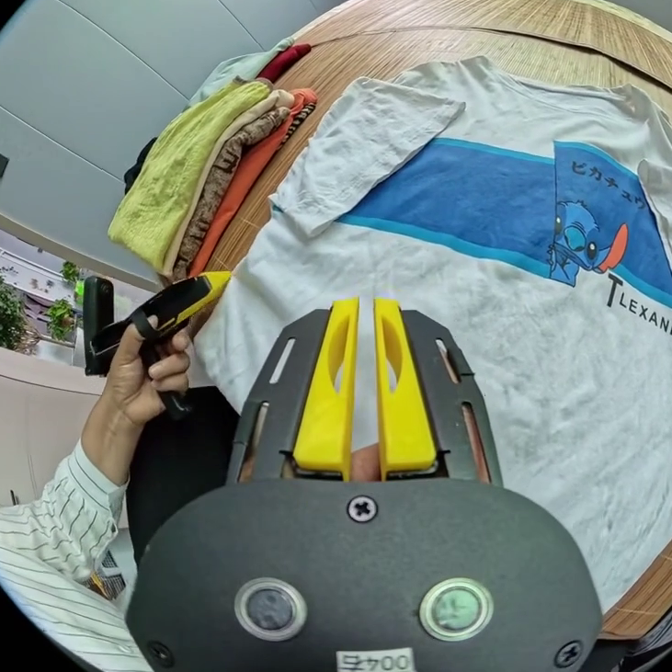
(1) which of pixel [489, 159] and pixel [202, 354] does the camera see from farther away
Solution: pixel [202, 354]
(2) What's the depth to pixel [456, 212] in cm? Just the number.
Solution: 19.7
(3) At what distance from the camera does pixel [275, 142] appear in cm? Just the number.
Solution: 33.9
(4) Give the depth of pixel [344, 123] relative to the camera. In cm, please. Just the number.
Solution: 26.0
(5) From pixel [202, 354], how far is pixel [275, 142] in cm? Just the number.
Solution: 33.8
